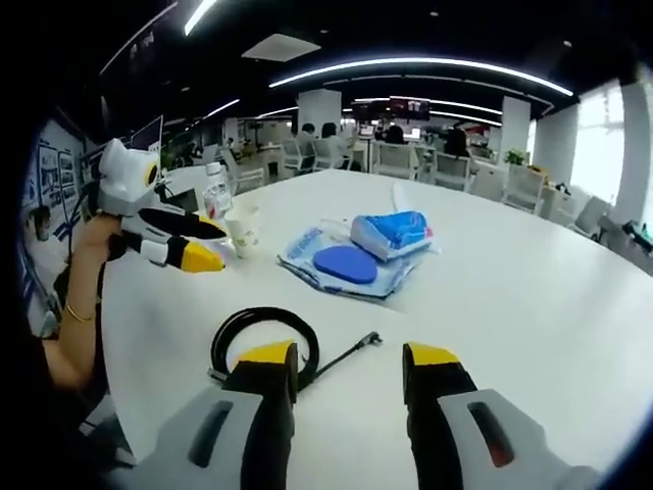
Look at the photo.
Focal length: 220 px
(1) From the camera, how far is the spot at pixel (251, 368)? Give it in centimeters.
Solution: 7.9 centimeters
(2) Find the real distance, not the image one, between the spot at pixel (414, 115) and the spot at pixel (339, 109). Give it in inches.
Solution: 92.5 inches
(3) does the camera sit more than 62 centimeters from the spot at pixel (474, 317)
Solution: No
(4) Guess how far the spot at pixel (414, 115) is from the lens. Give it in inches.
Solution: 121.5 inches
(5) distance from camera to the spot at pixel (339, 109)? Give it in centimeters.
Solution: 459.2 centimeters
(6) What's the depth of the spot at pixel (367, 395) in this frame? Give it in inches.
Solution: 7.0 inches
